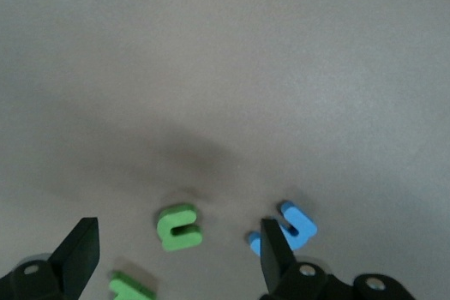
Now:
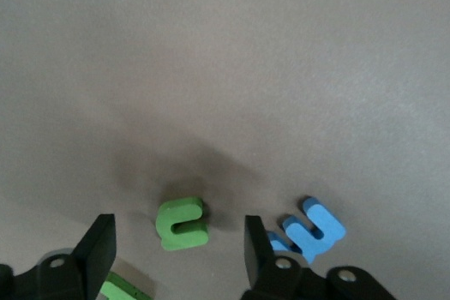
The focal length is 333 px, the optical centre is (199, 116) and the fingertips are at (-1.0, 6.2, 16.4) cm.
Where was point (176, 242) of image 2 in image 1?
[175, 243]
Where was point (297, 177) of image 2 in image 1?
[275, 184]
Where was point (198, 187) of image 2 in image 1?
[191, 193]
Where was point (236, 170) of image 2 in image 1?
[223, 179]
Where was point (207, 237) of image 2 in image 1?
[201, 237]
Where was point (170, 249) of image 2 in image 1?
[169, 250]
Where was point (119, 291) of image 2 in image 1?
[126, 287]
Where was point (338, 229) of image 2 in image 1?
[310, 227]
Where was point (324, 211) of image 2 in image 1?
[298, 212]
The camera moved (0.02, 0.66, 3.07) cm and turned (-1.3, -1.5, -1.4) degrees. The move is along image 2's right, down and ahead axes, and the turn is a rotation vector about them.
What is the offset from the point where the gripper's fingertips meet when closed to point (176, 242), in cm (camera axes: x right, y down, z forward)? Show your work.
In image 1: (175, 243)
Lens distortion: small
With the camera's turn undone = (175, 243) rotated by (1.3, 1.5, 1.4) degrees = (181, 234)
Shift in y = 234 − 242 = -8 px, too small to triangulate
Depth by eye ≈ 16.4 cm
Right of the camera = (x − centre x) × depth ÷ focal length = (176 − 199) × 16.4 ÷ 333 = -1.1 cm
Down from the camera = (y − centre y) × depth ÷ focal length = (242 − 116) × 16.4 ÷ 333 = 6.2 cm
Offset = (right, down, depth) − fingertips = (-1.1, 6.2, 16.4) − (-1.0, 6.2, 16.4) = (-0.1, 0.0, 0.0) cm
Between the fingers? yes
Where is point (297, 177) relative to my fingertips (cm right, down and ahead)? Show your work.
In image 1: (275, 184)
Lens distortion: small
With the camera's turn undone = (275, 184) rotated by (1.3, 1.5, 1.4) degrees = (282, 179)
Shift in x = 282 − 297 = -15 px
Pixels from centre = 282 − 199 = 83 px
Depth = (focal length × move right − pixels from centre × move ahead) ÷ shift = (333 × 0.02 − 83 × 3.07) ÷ (-15) = (6.66 − 254.81) ÷ (-15) = -248.15 ÷ (-15) = 16.5 cm
Right of the camera = (x − centre x) × depth ÷ focal length = (297 − 199) × 16.5 ÷ 333 = 4.9 cm
Down from the camera = (y − centre y) × depth ÷ focal length = (177 − 116) × 16.5 ÷ 333 = 3.0 cm
Offset = (right, down, depth) − fingertips = (4.9, 3.0, 16.5) − (-1.0, 6.2, 16.4) = (5.9, -3.2, 0.1) cm
Between the fingers? no
